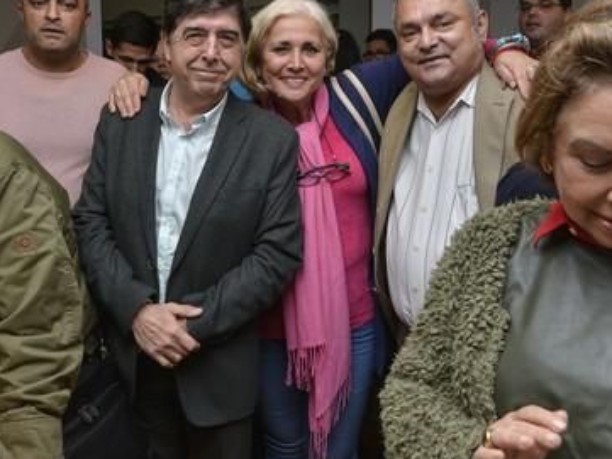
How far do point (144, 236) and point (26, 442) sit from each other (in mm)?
582

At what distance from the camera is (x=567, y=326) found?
0.93m

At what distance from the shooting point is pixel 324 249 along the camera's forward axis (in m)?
1.78

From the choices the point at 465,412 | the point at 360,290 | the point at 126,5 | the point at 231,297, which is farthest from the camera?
the point at 126,5

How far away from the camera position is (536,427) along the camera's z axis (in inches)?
31.9

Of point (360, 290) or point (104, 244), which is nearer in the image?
point (104, 244)

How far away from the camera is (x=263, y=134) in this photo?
5.46 ft

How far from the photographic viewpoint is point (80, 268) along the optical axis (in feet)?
5.39

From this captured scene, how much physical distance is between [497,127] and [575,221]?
0.83m

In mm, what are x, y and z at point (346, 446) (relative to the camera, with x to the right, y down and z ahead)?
(113, 631, 1959)

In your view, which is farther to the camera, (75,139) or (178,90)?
(75,139)

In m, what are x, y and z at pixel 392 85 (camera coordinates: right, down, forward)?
(0.27, -0.46, 2.05)

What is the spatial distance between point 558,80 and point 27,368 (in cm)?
106

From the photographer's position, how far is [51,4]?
2.25m

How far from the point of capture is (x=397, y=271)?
6.09 feet

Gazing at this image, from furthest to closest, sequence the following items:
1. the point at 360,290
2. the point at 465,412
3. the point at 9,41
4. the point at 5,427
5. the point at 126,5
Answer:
1. the point at 126,5
2. the point at 9,41
3. the point at 360,290
4. the point at 5,427
5. the point at 465,412

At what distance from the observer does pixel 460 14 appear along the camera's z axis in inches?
68.0

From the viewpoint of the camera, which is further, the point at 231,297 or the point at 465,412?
the point at 231,297

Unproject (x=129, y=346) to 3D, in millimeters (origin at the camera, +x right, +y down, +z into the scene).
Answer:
(-452, 297, 1647)

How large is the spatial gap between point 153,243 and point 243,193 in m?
0.26

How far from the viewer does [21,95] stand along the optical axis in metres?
2.18

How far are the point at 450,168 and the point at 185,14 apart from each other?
0.82 m

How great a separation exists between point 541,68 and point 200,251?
37.8 inches
